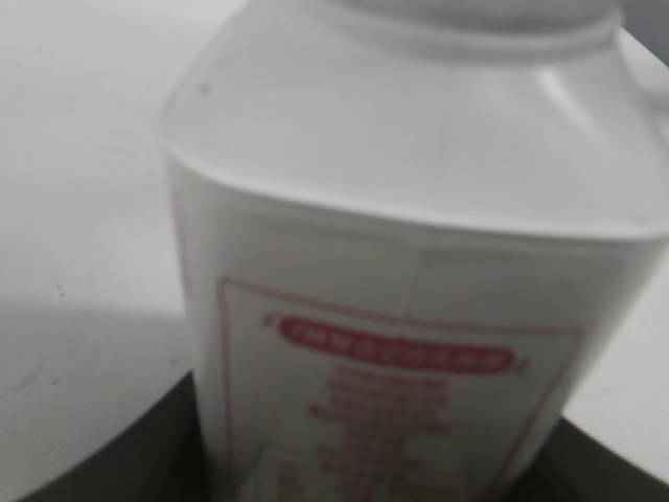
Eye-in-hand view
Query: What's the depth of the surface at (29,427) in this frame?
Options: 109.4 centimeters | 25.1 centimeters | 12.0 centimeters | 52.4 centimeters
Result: 12.0 centimeters
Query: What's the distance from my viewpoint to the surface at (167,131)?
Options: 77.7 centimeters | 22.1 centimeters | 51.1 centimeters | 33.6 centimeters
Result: 22.1 centimeters
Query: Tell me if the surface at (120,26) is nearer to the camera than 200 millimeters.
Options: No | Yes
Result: No
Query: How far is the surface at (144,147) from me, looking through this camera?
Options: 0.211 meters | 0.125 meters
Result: 0.211 meters
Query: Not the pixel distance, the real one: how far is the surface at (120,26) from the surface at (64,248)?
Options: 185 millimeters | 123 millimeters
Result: 185 millimeters
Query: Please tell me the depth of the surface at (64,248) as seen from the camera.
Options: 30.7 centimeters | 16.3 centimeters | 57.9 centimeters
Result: 16.3 centimeters
